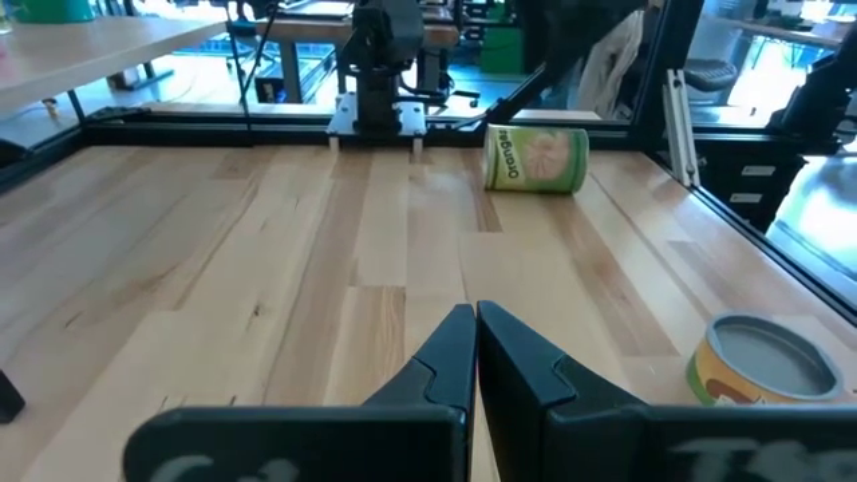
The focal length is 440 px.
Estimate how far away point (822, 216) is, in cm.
213.6
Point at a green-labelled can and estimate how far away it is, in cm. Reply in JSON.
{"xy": [537, 155], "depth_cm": 44.5}
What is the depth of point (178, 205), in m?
0.415
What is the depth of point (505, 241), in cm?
38.3
